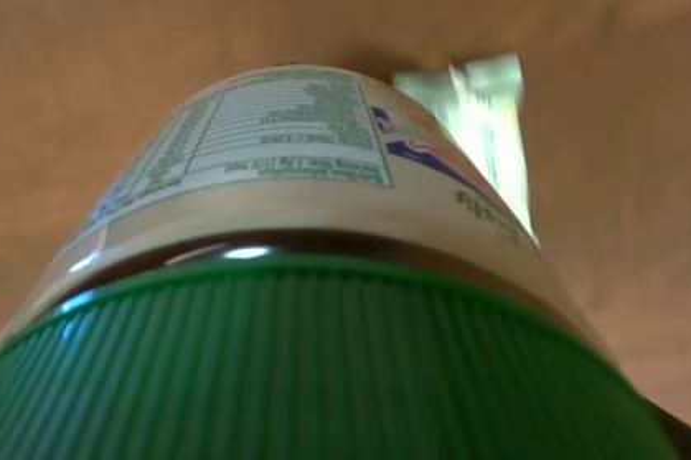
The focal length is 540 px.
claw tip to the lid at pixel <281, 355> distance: 0.043 metres.
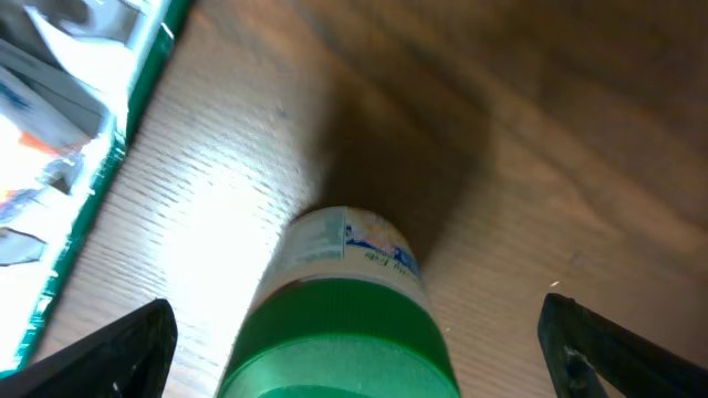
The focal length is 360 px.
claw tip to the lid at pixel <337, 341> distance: 0.014 metres.
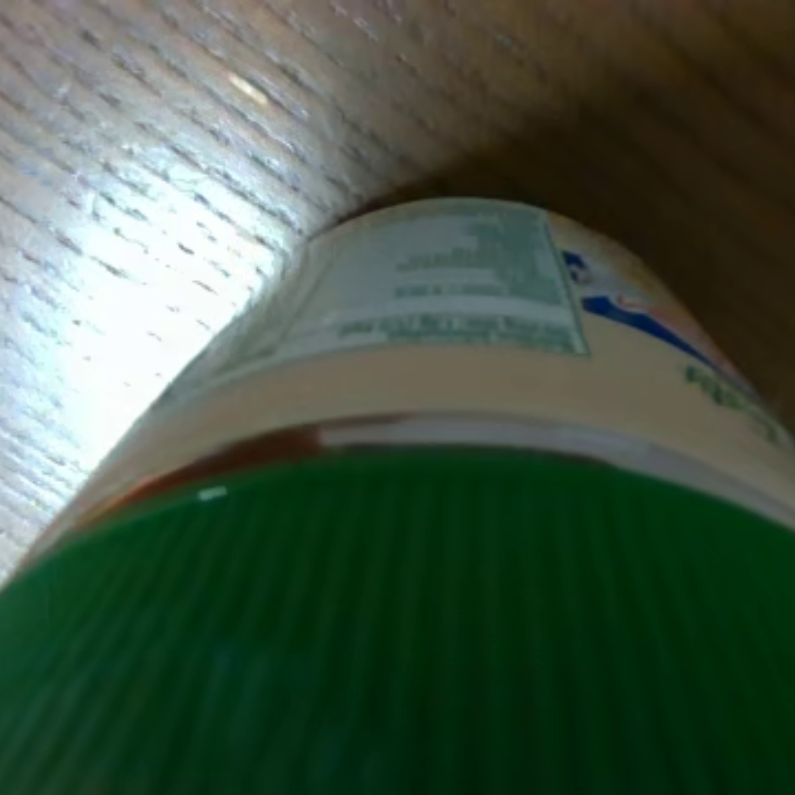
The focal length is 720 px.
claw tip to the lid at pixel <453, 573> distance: 0.052 metres.
